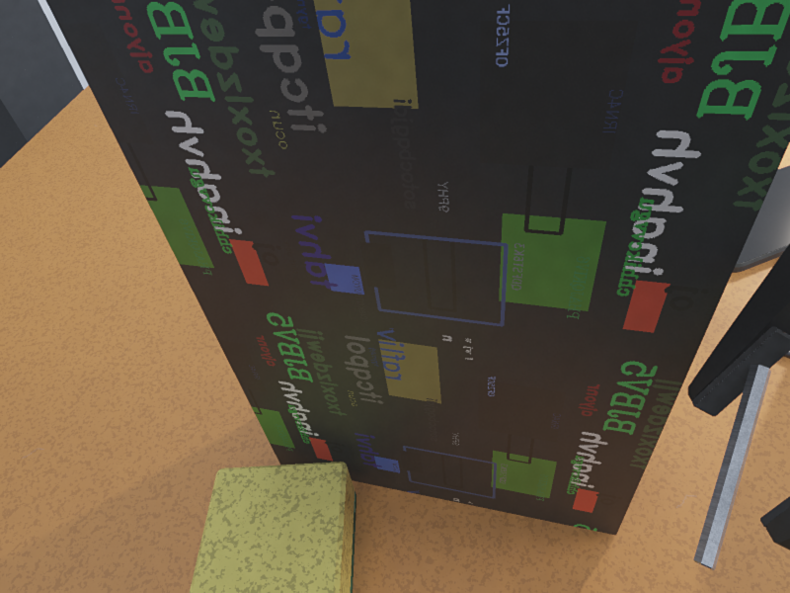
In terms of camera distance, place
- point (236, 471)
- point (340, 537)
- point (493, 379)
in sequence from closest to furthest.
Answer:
point (493, 379), point (340, 537), point (236, 471)

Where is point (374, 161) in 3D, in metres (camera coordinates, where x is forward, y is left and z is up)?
(0.155, 0.005, 0.037)

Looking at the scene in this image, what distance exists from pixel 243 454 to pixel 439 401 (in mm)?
152

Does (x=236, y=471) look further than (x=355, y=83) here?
Yes

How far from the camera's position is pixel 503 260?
0.168 meters

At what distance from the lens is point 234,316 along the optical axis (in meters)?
0.226

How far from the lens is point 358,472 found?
0.300 m

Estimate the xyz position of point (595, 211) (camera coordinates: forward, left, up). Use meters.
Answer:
(0.148, -0.052, 0.022)

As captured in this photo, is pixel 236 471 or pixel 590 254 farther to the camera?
pixel 236 471

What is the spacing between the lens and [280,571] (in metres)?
0.246

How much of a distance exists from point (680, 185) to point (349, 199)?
0.286 ft

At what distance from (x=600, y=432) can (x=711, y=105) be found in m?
0.134

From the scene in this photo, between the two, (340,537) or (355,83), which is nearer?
(355,83)

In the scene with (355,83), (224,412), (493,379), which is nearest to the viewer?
(355,83)

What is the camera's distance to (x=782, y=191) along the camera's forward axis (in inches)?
16.87

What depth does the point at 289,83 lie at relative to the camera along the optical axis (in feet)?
0.473

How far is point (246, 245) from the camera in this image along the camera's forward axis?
7.60 inches

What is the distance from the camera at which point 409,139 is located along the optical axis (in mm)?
147

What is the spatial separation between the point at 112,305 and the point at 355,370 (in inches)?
11.01

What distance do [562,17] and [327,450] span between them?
0.230 meters

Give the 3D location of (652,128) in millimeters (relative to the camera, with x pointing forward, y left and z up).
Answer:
(129, -58, 38)

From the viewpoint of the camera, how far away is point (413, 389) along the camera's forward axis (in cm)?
23.0

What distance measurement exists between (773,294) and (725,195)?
0.090 ft
